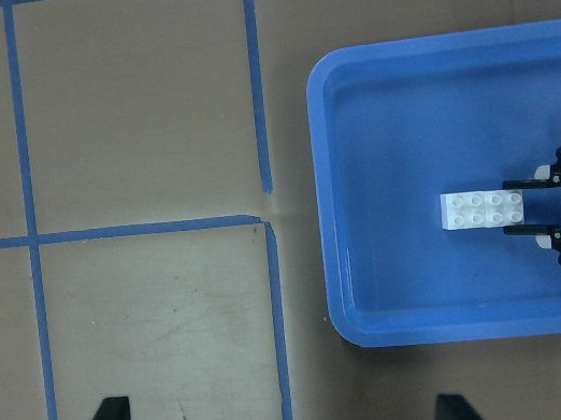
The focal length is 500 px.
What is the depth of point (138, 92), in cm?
48.2
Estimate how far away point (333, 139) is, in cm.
46.2
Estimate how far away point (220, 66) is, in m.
0.473
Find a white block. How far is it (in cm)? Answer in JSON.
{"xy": [498, 208], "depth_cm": 43.4}
